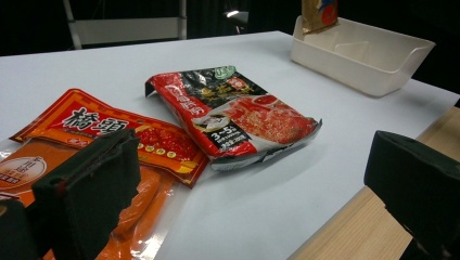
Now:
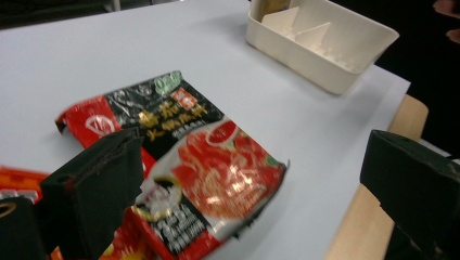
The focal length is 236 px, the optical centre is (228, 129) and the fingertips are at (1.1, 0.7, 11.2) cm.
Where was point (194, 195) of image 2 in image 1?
[240, 122]
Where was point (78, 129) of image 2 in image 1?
[161, 89]
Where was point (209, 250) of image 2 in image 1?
[248, 152]
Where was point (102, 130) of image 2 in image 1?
[175, 93]
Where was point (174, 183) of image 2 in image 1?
[225, 116]
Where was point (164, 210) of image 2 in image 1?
[216, 127]
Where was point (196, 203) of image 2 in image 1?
[241, 125]
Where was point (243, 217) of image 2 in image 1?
[278, 142]
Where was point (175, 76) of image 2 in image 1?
[230, 68]
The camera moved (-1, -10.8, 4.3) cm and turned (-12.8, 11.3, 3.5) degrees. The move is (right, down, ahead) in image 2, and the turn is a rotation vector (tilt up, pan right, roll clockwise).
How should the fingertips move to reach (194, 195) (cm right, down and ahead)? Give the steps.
Same point in image 1: (240, 122)
Lens distortion: small
Without the rotation = (240, 122) rotated by (12.8, -11.3, -3.5) degrees = (191, 68)
Disparity in y = 68 - 195 = -127 px
Pixels from centre = 68 - 129 = -61 px
Depth = (focal length * move down - pixels from centre * move ahead) / disparity = (236 * (-10.8) - (-61) * 4.3) / (-127) = (-2548.8 - (-262.3)) / (-127) = -2286.5 / (-127) = 18.0 cm
Right of the camera = (x - centre x) * depth / focal length = (194 - 228) * 18.0 / 236 = -2.6 cm
Down from the camera = (y - centre y) * depth / focal length = (195 - 129) * 18.0 / 236 = 5.0 cm
Offset = (right, down, depth) - fingertips = (-2.6, 5.0, 18.0) - (1.1, 0.7, 11.2) = (-3.7, 4.3, 6.8) cm
Is that point where the fingertips would close? no
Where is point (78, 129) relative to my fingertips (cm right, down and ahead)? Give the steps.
Same point in image 1: (161, 89)
Lens distortion: small
Without the rotation = (161, 89) rotated by (12.8, -11.3, -3.5) degrees = (95, 32)
Disparity in y = 32 - 129 = -97 px
Pixels from centre = 32 - 129 = -97 px
Depth = (focal length * move down - pixels from centre * move ahead) / disparity = (236 * (-10.8) - (-97) * 4.3) / (-97) = (-2548.8 - (-417.1)) / (-97) = -2131.7 / (-97) = 22.0 cm
Right of the camera: about -14.2 cm
Down from the camera: about 0.0 cm
Offset = (right, down, depth) - fingertips = (-14.2, 0.0, 22.0) - (1.1, 0.7, 11.2) = (-15.3, -0.7, 10.8) cm
Is that point where the fingertips would close? no
